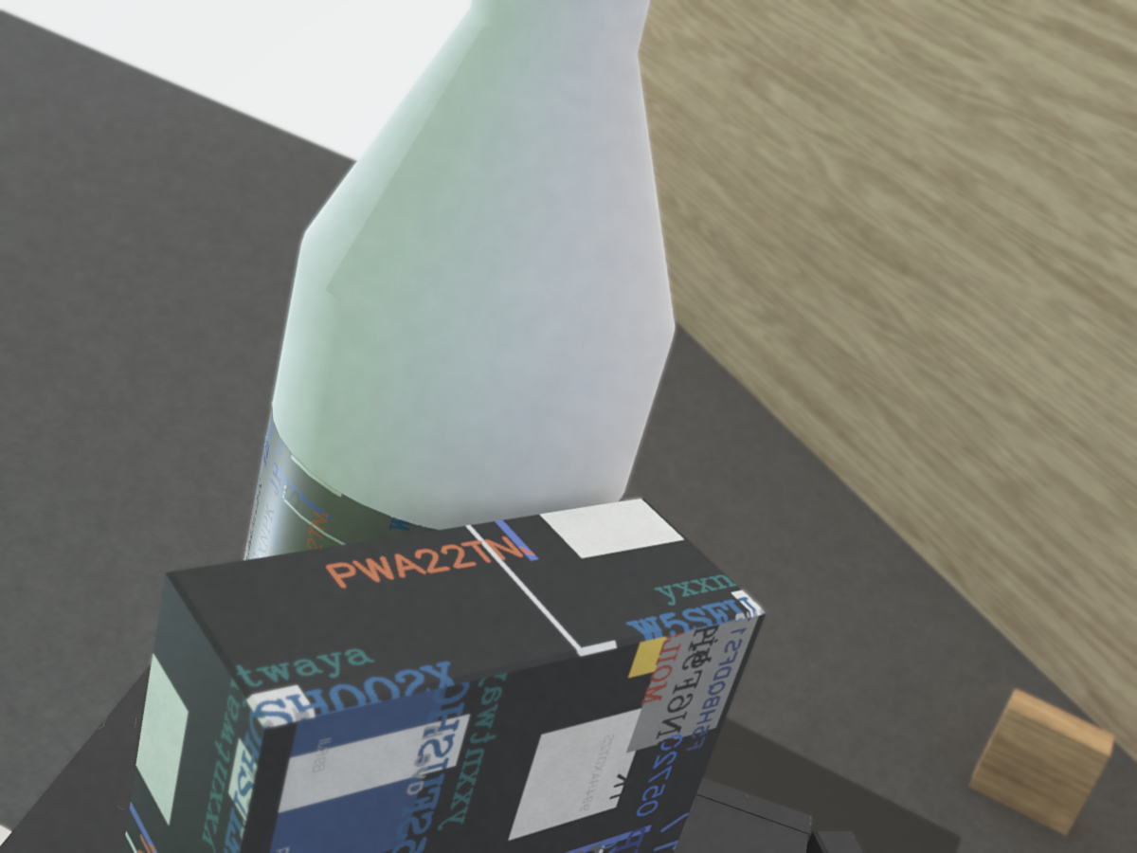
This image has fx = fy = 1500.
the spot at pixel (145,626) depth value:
2.85 m
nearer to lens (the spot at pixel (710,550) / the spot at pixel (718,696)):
The spot at pixel (718,696)
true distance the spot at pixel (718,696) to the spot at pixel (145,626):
2.73 m
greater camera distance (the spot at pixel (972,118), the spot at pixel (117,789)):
The spot at pixel (972,118)
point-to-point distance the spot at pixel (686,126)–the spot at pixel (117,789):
4.44 m
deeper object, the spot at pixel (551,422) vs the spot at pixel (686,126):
The spot at pixel (686,126)
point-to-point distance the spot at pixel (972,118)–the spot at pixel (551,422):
3.60 m
